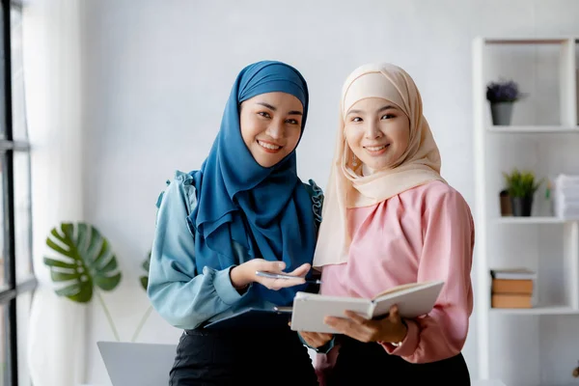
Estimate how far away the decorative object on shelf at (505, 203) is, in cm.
370.5
